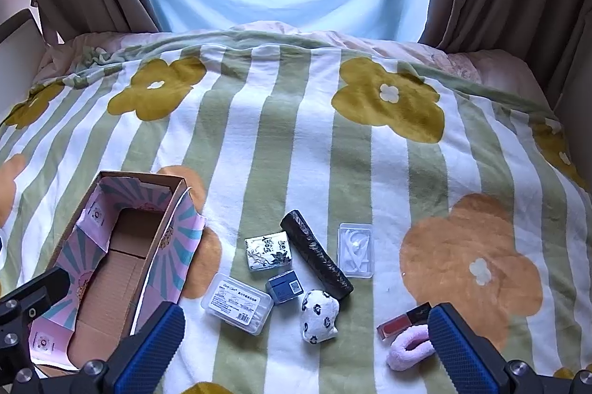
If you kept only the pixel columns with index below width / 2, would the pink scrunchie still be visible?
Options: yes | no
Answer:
no
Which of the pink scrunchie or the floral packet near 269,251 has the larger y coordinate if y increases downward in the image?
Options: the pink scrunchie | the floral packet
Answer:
the pink scrunchie
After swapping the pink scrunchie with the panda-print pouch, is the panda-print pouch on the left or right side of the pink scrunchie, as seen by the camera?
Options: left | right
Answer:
right
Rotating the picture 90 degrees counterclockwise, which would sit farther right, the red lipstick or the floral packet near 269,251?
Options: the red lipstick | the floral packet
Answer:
the red lipstick
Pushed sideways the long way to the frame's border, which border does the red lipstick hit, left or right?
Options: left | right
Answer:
left
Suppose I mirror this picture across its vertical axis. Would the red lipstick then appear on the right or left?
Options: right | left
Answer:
left
